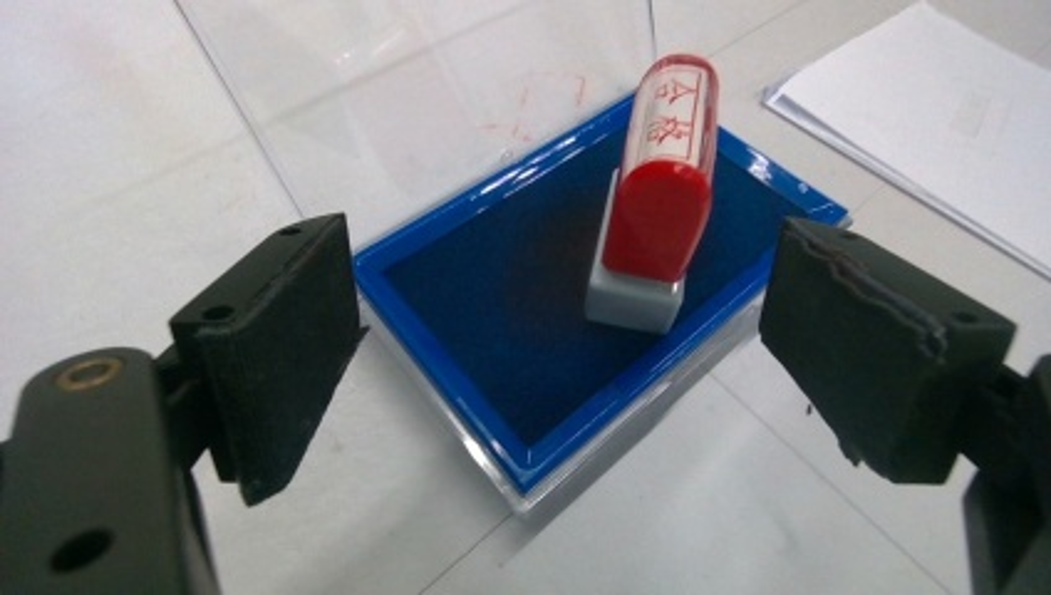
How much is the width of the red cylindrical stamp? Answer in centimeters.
1.7 cm.
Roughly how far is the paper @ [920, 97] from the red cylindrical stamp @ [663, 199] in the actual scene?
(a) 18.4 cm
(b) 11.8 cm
(a) 18.4 cm
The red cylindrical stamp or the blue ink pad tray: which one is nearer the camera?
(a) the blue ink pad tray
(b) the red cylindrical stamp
(b) the red cylindrical stamp
